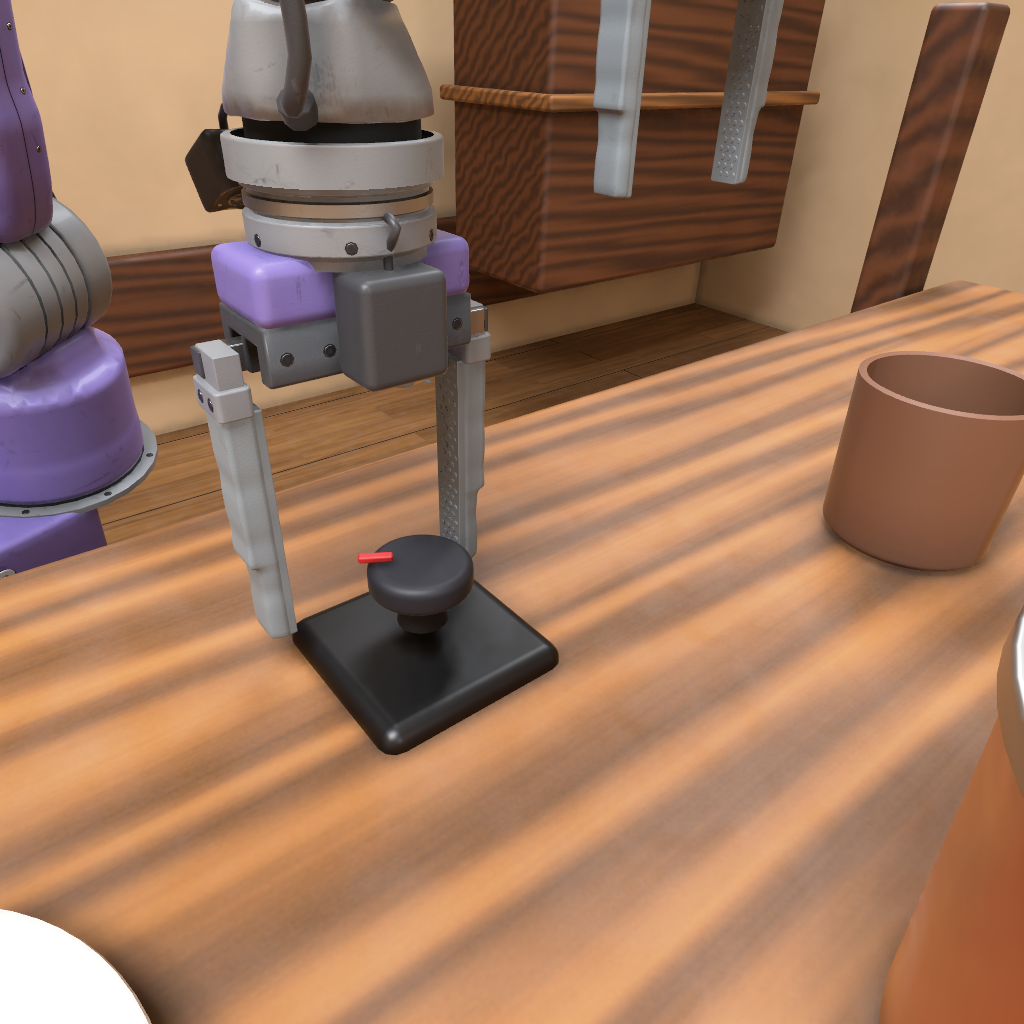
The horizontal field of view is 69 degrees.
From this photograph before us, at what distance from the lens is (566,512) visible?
43.5 cm

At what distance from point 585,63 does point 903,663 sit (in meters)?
2.08

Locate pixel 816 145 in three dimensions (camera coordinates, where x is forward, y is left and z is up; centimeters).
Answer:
(314.8, -127.9, 153.9)

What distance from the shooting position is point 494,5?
202.1 centimetres

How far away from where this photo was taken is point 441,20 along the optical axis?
2434 millimetres

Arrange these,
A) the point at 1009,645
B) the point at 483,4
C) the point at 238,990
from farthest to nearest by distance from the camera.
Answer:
1. the point at 483,4
2. the point at 238,990
3. the point at 1009,645

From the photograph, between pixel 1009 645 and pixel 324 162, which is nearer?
pixel 1009 645

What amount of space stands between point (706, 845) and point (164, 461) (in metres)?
2.34

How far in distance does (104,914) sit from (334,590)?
166 millimetres

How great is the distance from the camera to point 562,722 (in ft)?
0.98

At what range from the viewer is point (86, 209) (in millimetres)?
2047

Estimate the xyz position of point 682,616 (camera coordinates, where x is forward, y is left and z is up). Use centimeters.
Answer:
(35.8, -8.1, -5.0)

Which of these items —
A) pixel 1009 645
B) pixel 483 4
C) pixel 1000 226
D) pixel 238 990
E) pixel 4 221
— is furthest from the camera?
pixel 1000 226

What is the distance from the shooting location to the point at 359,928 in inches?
8.97

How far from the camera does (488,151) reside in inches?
87.53

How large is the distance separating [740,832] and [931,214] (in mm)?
850

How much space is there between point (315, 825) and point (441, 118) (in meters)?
2.75

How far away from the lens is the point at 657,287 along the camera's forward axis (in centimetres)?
365.5

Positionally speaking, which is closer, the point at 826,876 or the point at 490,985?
the point at 490,985

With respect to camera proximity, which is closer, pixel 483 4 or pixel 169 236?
pixel 483 4

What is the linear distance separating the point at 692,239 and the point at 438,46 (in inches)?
41.40

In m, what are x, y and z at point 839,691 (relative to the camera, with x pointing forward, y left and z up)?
(0.319, -0.139, -0.076)

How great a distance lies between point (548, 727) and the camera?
0.30m
